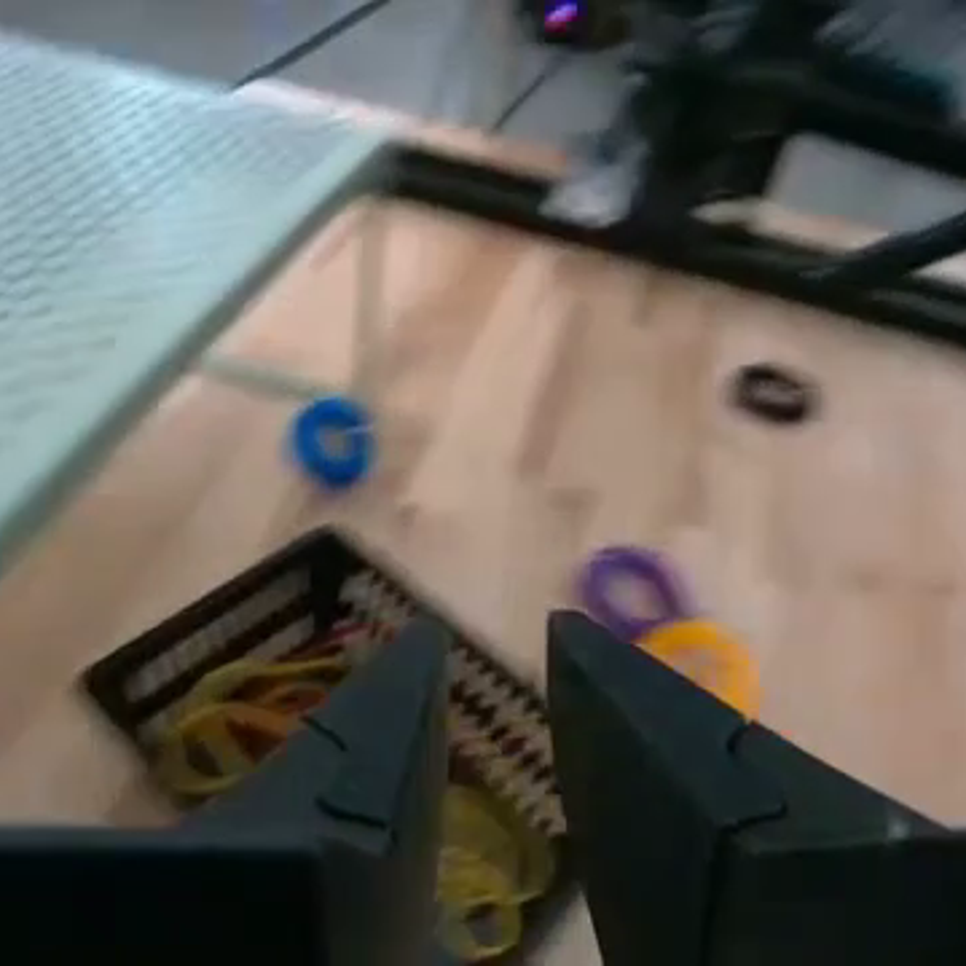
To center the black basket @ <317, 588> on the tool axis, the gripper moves 5 cm to the left and 10 cm down.
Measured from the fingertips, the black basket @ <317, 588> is 24 cm away.
